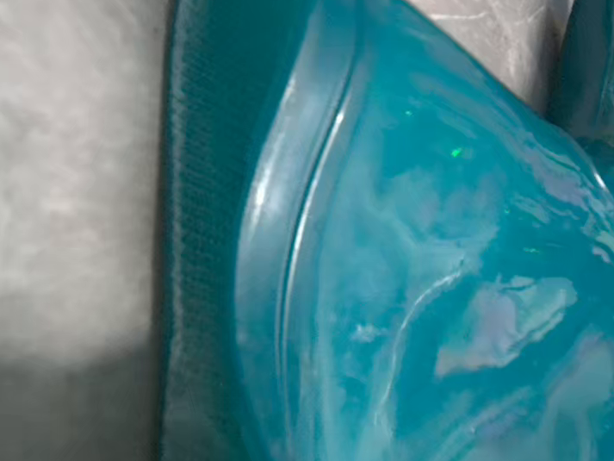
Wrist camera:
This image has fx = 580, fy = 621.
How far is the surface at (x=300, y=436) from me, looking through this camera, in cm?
9.5 centimetres from the camera.
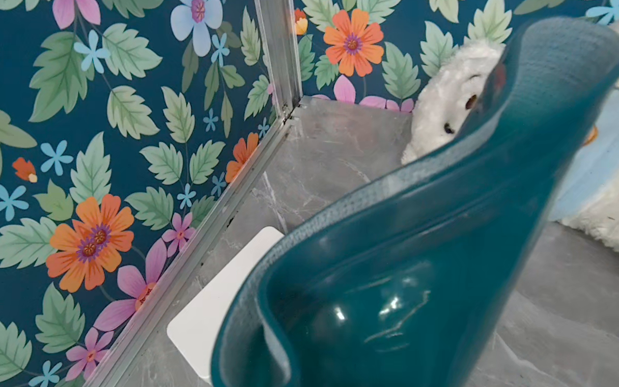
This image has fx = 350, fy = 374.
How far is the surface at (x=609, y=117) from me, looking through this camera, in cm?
33.7 centimetres from the camera.
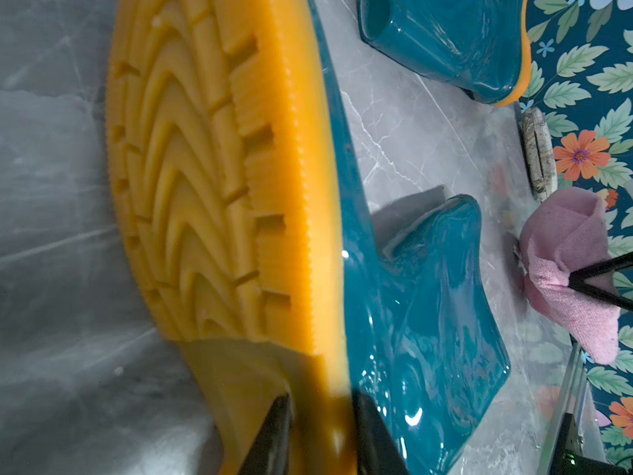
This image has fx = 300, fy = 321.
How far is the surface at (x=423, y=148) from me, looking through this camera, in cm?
25.1 centimetres from the camera.
